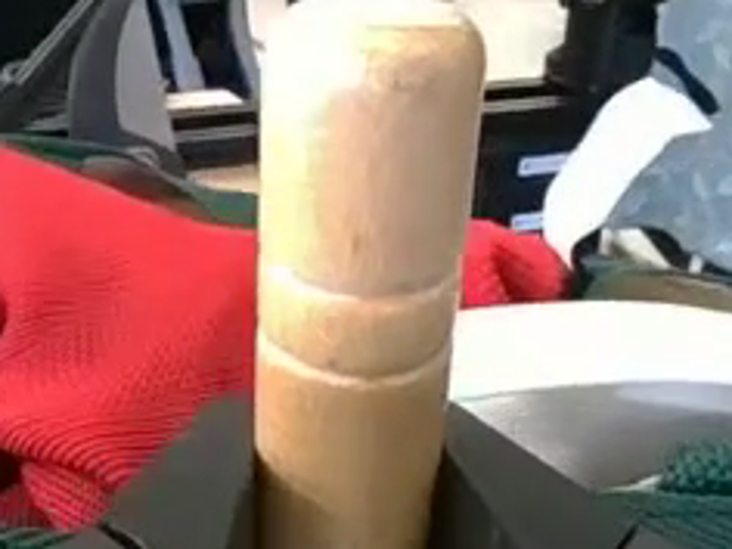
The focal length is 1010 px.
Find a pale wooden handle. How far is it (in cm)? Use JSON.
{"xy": [376, 57], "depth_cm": 7.5}
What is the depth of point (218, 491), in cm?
8.2
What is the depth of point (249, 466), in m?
0.09
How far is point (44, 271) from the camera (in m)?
0.16
